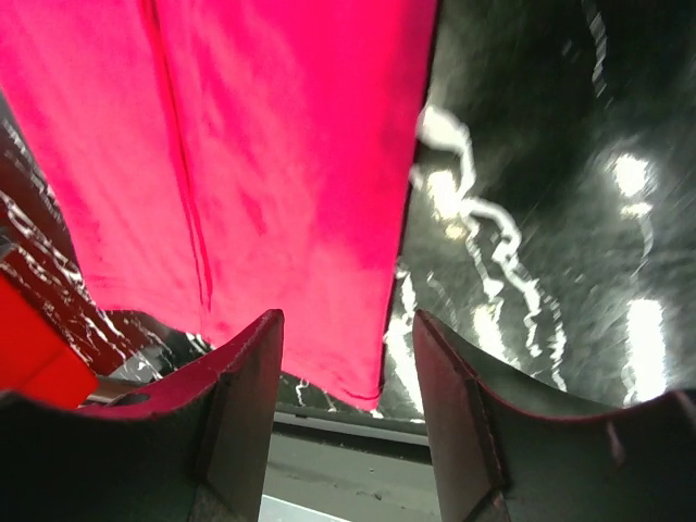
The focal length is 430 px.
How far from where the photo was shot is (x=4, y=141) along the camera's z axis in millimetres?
272

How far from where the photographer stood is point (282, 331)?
14.7 centimetres

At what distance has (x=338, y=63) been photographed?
0.485 ft

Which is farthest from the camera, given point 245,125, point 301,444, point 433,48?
point 301,444

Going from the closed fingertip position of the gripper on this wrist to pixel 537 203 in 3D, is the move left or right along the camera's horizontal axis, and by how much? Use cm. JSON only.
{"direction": "right", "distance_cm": 6.7}

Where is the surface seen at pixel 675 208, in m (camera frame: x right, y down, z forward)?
(0.101, -0.018, 0.132)

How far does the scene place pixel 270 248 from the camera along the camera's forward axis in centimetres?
21.2

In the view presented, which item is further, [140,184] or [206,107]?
[140,184]

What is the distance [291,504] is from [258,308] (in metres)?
0.293

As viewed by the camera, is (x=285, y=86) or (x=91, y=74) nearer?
(x=285, y=86)

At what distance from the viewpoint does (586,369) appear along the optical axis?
18.3cm

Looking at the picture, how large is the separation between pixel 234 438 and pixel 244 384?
12mm

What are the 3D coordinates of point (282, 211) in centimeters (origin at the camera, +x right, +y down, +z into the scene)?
(-3.2, -2.5, 19.5)

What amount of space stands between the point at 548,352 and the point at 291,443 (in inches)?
9.61

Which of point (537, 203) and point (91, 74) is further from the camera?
point (91, 74)

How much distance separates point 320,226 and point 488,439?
135mm

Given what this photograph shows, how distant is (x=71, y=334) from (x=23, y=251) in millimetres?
109

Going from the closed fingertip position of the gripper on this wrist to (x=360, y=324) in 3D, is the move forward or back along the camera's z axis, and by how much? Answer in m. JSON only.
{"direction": "forward", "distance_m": 0.070}

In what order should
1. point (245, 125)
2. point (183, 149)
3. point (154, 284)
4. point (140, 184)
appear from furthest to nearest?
point (154, 284) → point (140, 184) → point (183, 149) → point (245, 125)

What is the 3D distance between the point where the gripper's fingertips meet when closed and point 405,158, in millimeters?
64

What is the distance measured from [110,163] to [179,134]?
61mm

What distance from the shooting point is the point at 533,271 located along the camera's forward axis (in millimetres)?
166

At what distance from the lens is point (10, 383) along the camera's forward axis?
398 millimetres

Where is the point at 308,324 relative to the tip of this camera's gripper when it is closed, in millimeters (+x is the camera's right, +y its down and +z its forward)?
(-23, 13, 88)

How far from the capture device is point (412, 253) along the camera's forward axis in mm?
186

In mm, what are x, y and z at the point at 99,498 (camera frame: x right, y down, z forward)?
(-29, 27, 48)

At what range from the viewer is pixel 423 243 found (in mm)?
181
